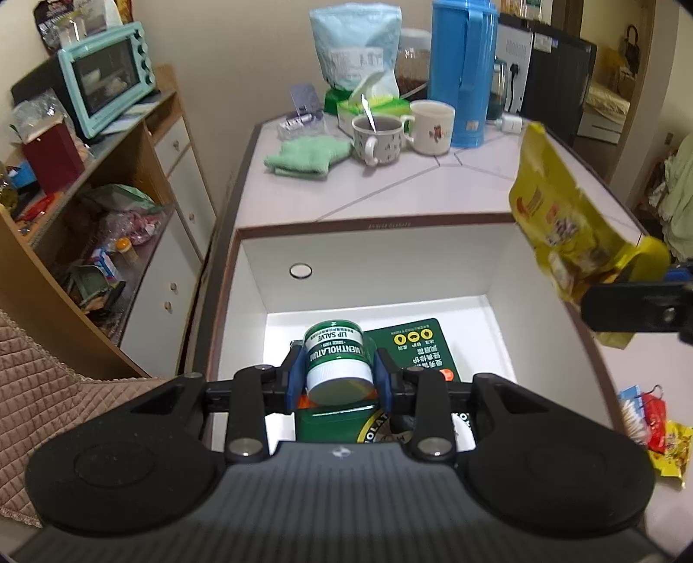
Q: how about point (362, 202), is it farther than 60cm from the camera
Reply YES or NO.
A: NO
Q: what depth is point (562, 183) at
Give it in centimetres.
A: ~9.8cm
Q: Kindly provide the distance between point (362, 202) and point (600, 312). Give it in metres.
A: ~0.383m
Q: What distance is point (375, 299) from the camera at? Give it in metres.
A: ~0.319m
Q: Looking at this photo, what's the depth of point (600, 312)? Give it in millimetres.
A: ~95mm
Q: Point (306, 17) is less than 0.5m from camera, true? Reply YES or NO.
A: NO
